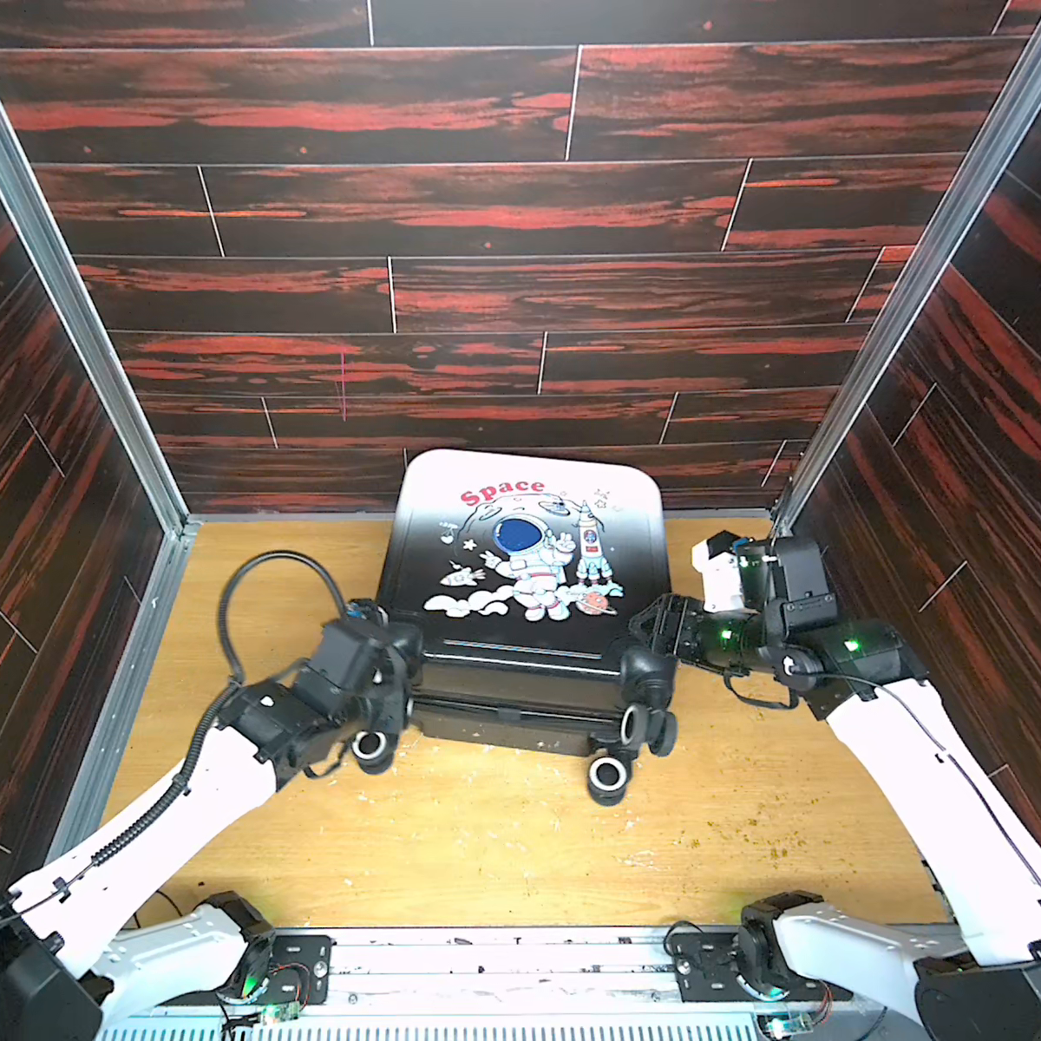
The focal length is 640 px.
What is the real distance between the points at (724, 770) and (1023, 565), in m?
0.43
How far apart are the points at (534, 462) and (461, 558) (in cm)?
22.1
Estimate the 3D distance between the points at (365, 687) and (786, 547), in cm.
39.4
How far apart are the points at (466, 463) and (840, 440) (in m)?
0.66
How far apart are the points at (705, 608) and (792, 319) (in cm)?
56.3
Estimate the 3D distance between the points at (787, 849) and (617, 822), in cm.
22.2
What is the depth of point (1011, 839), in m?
0.41
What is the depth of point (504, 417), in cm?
106.9
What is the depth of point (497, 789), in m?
0.90
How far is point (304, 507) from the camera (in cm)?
123.7
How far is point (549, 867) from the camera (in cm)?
83.1
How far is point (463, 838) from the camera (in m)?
0.85
